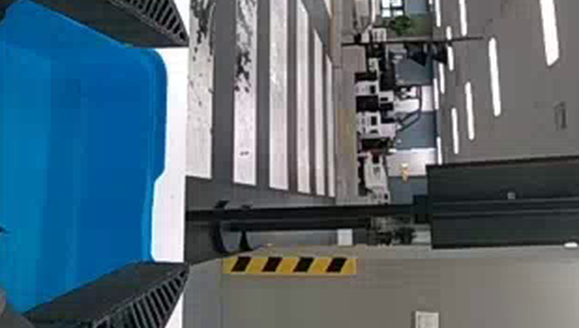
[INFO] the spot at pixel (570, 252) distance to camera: 2.2 m.
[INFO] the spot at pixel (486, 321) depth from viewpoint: 2.0 m.
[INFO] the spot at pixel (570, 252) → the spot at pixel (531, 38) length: 3.4 m.
